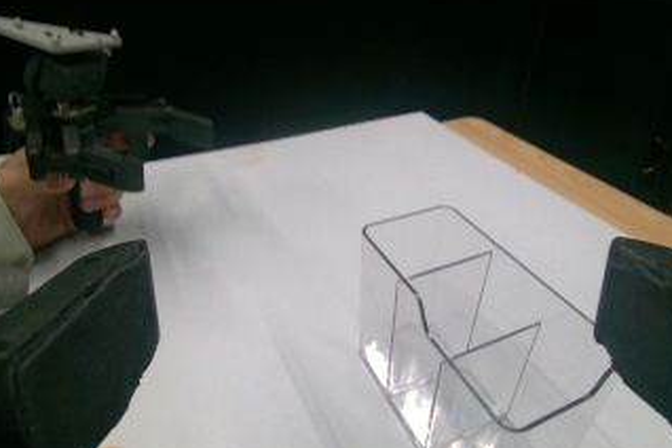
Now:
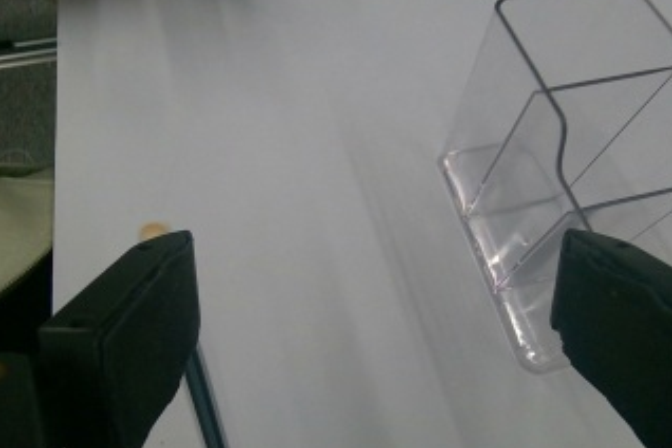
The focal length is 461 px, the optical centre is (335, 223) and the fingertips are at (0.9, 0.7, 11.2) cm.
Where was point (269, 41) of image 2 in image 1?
[211, 276]
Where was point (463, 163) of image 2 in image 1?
[375, 350]
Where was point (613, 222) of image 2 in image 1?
[493, 362]
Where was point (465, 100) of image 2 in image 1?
[362, 299]
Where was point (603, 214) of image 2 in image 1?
[472, 360]
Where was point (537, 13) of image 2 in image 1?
[391, 233]
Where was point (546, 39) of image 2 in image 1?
[404, 248]
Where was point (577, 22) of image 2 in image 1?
[421, 234]
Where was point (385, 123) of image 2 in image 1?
[310, 330]
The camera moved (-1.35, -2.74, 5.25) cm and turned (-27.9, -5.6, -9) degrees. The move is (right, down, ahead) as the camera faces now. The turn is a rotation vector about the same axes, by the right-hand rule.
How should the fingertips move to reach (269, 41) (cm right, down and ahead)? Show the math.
In image 1: (211, 276)
Lens distortion: small, but there's too little parallax to triangulate reliably
Depth by eye ≈ 30.6 cm
Right of the camera = (x - centre x) × depth / focal length = (269 - 335) × 30.6 / 461 = -4.4 cm
Down from the camera = (y - centre y) × depth / focal length = (41 - 223) × 30.6 / 461 = -12.1 cm
From the fingertips = (right, down, depth) - fingertips = (-4.4, -12.1, 30.6) - (0.9, 0.7, 11.2) = (-5.3, -12.8, 19.4) cm
Between the fingers? no
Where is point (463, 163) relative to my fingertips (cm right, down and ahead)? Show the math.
In image 1: (375, 350)
Lens distortion: small
Without the rotation = (375, 350) rotated by (27.9, 5.6, 9) degrees = (418, 130)
Parallax in x = 418 - 463 = -45 px
Pixels from centre = 418 - 335 = 83 px
Depth = (focal length × move right - pixels from centre × move ahead) / parallax = (461 × (-1.35) - 83 × 5.25) / (-45) = (-622.35 - 435.75) / (-45) = -1058.1 / (-45) = 23.5 cm
Right of the camera = (x - centre x) × depth / focal length = (463 - 335) × 23.5 / 461 = 6.5 cm
Down from the camera = (y - centre y) × depth / focal length = (163 - 223) × 23.5 / 461 = -3.1 cm
From the fingertips = (right, down, depth) - fingertips = (6.5, -3.1, 23.5) - (0.9, 0.7, 11.2) = (5.6, -3.8, 12.3) cm
Between the fingers? no
